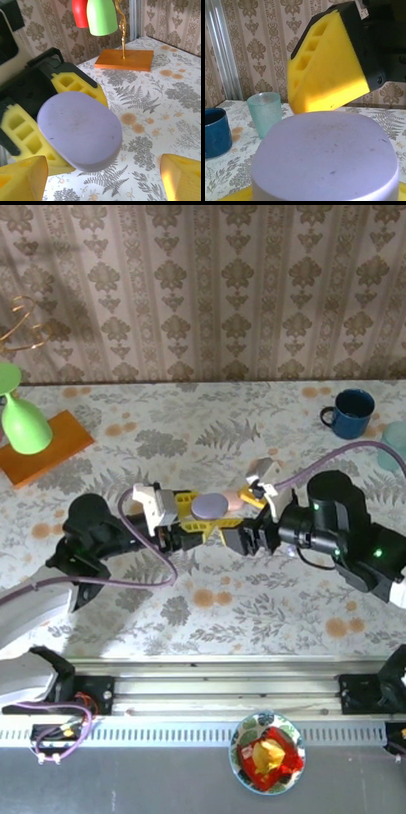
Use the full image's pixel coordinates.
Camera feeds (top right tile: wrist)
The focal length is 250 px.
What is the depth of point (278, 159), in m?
0.063
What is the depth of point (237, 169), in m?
0.507
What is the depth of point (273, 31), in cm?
75.6
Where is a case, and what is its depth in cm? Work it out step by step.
Location: (324, 170)
Edge pixels: (251, 184), (399, 184)
Apparent size = 399 - 251 = 148 px
True size ≈ 3.5 cm
Depth = focal length * true size / apparent size = 250 * 3.5 / 148 = 5.9 cm
